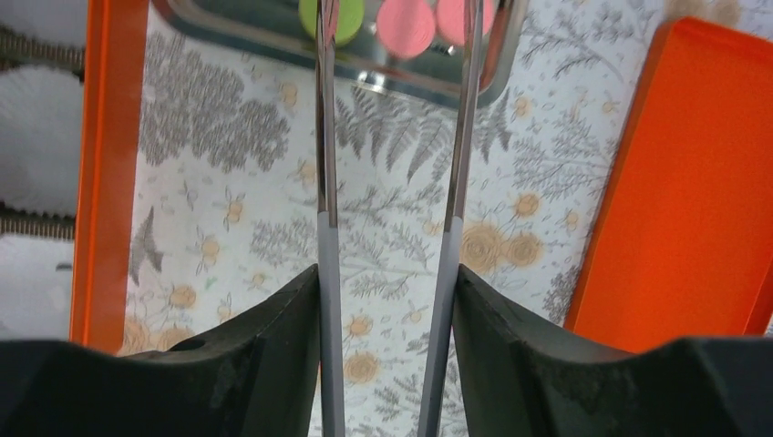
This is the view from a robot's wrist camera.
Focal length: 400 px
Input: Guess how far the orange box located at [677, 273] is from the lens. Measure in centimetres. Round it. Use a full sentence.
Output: The camera is separated from the orange box located at [677, 273] by 37 cm.
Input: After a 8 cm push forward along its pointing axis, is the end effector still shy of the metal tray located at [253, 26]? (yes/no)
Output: yes
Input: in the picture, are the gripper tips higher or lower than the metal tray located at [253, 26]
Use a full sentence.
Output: In the picture, the gripper tips appear lower than the metal tray located at [253, 26].
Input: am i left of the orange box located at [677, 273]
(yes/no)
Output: yes
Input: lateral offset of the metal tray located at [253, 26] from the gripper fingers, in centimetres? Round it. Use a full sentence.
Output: The TCP must translate sideways to align with the metal tray located at [253, 26], by 10 cm to the left.
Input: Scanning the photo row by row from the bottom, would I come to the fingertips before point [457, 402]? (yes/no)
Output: No.
